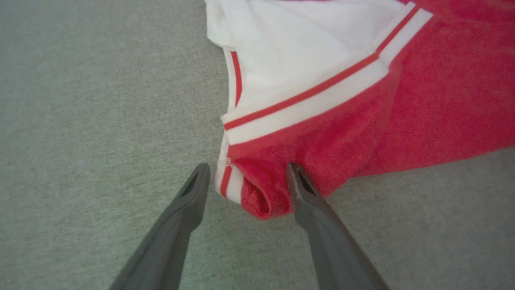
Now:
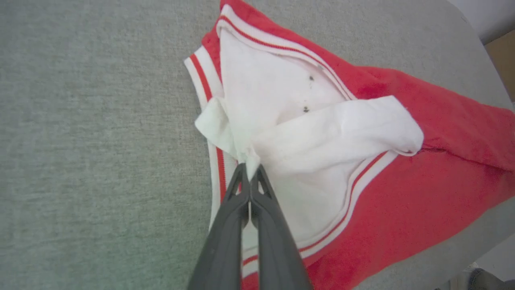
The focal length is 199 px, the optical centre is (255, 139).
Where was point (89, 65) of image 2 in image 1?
[136, 152]
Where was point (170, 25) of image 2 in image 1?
[196, 88]
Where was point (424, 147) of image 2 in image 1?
out of view
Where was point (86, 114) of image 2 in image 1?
[142, 202]
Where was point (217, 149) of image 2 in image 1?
moved
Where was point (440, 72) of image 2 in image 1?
out of view
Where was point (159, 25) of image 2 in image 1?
[186, 91]
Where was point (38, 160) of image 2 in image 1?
[113, 252]
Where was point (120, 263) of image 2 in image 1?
out of view
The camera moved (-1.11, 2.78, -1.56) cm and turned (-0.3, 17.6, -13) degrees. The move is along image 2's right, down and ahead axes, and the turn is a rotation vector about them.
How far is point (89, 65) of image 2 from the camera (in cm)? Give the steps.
Match in image 1: (136, 152)
Lens distortion: small
Without the rotation = (136, 152) rotated by (0.3, -17.6, 13) degrees = (31, 111)
Disparity in x = 31 - 89 = -58 px
Pixels from centre = 31 - 255 = -224 px
Depth = (focal length · move right - pixels from centre · move ahead) / disparity = (199 · (-1.11) - (-224) · (-1.56)) / (-58) = (-220.89 - 349.44) / (-58) = -570.33 / (-58) = 9.8 cm
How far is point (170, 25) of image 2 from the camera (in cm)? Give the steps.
Match in image 1: (196, 88)
Lens distortion: small
Without the rotation = (196, 88) rotated by (0.3, -17.6, 13) degrees = (137, 58)
Disparity in x = 137 - 170 = -33 px
Pixels from centre = 137 - 255 = -118 px
Depth = (focal length · move right - pixels from centre · move ahead) / disparity = (199 · (-1.11) - (-118) · (-1.56)) / (-33) = (-220.89 - 184.08) / (-33) = -404.97 / (-33) = 12.3 cm
